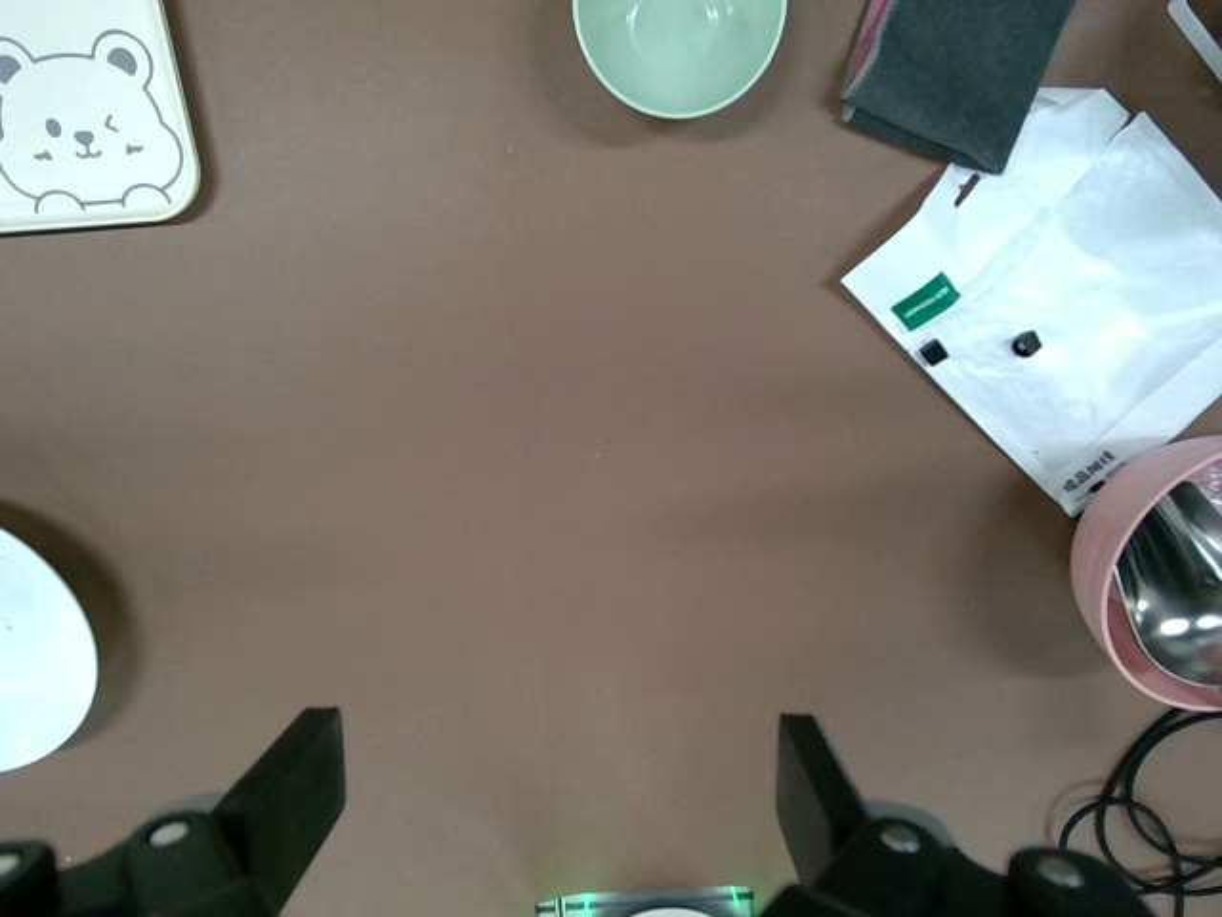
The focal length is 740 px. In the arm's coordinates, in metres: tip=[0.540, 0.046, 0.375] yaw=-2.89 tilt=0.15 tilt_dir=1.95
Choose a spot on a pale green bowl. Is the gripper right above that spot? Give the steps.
Pale green bowl: pixel (676, 58)
Where the gripper would land: (584, 407)
Offset right in the picture ~ 0.063 m
Offset up in the picture ~ 0.223 m
Picture right, in the arm's axes = (cos(yaw), sin(yaw)) = (cos(-2.89), sin(-2.89)) = (-0.969, -0.249)
Picture up, in the arm's axes = (-sin(yaw), cos(yaw)) = (0.249, -0.969)
Move = offset right * picture right + offset up * picture up = 0.063 * (-0.969, -0.249) + 0.223 * (0.249, -0.969) = (-0.006, -0.232) m
Target = tip + move = (0.540, 0.046) + (-0.006, -0.232) = (0.534, -0.186) m
Length of the move = sqrt((-0.006)**2 + (-0.232)**2) = 0.232 m
Lined up (within 0.02 m)? 0.232 >= 0.02, so no
